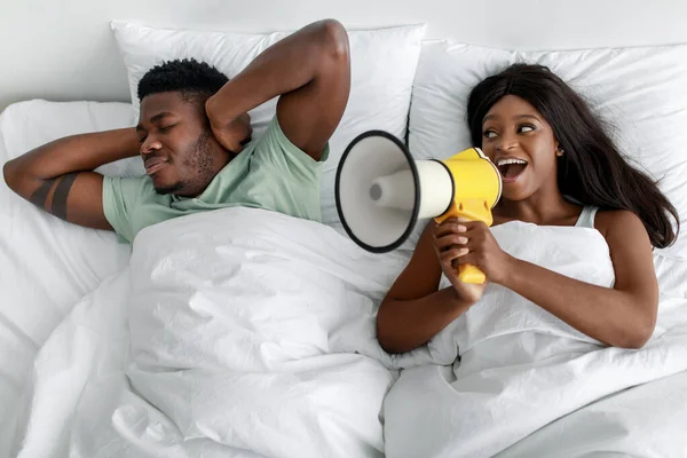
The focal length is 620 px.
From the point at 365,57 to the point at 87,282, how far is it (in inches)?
37.6

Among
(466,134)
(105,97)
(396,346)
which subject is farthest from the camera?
(105,97)

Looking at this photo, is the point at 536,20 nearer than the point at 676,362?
No

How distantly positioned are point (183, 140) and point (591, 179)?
3.20 ft

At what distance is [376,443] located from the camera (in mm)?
1216

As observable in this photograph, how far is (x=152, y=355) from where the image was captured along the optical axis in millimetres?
1308

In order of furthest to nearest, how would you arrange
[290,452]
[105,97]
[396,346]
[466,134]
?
[105,97] > [466,134] > [396,346] > [290,452]

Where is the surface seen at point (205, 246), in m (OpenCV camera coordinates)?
(-0.30, 0.04, 1.36)

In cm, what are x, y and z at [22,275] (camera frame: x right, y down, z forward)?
(-83, 12, 159)

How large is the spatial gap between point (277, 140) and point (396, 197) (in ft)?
2.06

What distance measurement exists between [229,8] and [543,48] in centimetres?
91

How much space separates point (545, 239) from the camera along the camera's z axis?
129 centimetres

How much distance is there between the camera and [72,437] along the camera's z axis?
125 centimetres

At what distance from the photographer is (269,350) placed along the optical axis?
48.7 inches

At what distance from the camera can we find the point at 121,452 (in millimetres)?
1163

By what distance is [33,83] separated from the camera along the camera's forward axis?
1.98 m

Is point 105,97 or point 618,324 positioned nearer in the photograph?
point 618,324

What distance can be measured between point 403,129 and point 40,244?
3.41 ft

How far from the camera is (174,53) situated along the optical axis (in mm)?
1777

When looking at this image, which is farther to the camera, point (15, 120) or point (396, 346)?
point (15, 120)

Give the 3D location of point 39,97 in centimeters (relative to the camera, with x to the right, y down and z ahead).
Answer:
(-100, -43, 202)

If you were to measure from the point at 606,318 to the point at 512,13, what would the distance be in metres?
0.94

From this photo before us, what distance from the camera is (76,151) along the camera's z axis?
1663mm
